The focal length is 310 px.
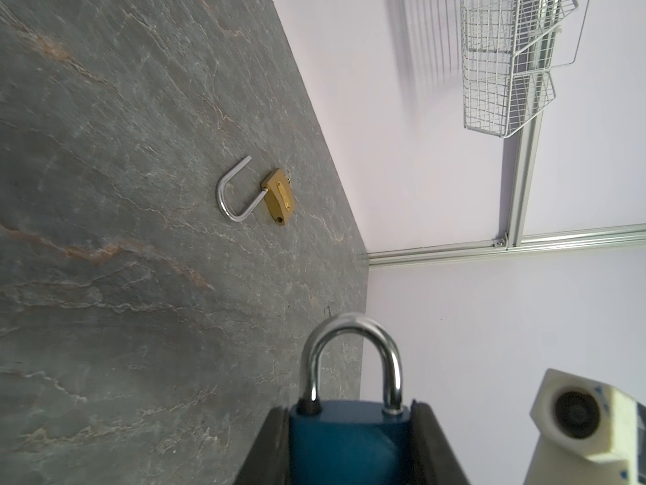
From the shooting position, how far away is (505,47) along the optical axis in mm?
469

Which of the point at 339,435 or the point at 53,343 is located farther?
the point at 53,343

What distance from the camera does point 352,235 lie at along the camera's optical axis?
75.3 cm

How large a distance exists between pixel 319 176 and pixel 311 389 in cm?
51.3

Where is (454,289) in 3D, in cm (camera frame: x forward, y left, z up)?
(80.6, -35.7, -11.9)

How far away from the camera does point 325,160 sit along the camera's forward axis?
2.053 feet

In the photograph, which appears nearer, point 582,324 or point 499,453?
point 499,453

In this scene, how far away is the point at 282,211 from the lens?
39.9cm

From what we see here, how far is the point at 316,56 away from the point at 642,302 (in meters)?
0.84

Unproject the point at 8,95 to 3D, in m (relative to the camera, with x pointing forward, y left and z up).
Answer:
(0.173, 0.162, 0.071)

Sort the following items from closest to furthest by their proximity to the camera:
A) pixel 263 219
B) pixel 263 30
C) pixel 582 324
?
pixel 263 219
pixel 263 30
pixel 582 324

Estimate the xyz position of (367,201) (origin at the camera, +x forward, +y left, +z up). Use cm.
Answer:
(78.1, -11.7, 9.6)

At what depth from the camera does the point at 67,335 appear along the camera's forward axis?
0.600 feet

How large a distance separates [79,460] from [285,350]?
237 millimetres

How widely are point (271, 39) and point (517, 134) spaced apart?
490 millimetres

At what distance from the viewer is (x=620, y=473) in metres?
0.12

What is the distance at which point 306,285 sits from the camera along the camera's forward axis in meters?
0.48

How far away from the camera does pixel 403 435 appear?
0.08 meters

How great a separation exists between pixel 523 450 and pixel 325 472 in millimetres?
702

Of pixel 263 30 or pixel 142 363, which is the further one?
pixel 263 30

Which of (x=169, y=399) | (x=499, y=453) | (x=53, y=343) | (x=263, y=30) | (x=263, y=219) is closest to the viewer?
(x=53, y=343)

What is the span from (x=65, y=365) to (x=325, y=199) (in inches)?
18.46

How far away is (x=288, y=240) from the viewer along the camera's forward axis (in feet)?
1.44
